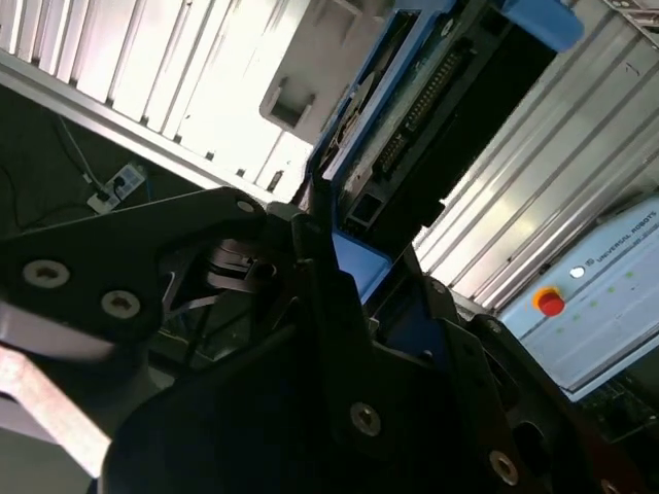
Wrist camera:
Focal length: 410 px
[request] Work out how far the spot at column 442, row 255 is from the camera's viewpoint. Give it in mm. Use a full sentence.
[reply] The z-distance from the camera to the spot at column 442, row 255 is 541 mm.
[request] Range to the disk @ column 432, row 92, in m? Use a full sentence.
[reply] The estimated depth of the disk @ column 432, row 92 from the camera is 0.110 m.
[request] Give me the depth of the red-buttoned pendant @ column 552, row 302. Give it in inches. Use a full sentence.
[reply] The red-buttoned pendant @ column 552, row 302 is at a depth of 20.5 in.
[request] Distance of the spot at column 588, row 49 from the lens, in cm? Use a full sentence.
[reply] From the lens, the spot at column 588, row 49 is about 41.1 cm away.
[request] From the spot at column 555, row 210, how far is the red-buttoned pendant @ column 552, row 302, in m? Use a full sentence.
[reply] Between the spot at column 555, row 210 and the red-buttoned pendant @ column 552, row 302, the distance is 0.117 m.
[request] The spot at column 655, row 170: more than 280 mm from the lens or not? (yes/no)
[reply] yes
